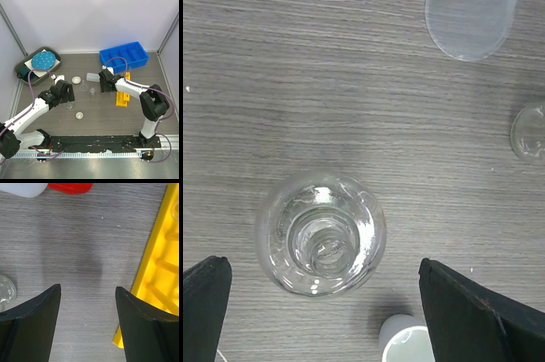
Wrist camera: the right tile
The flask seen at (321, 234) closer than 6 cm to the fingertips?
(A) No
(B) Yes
(B)

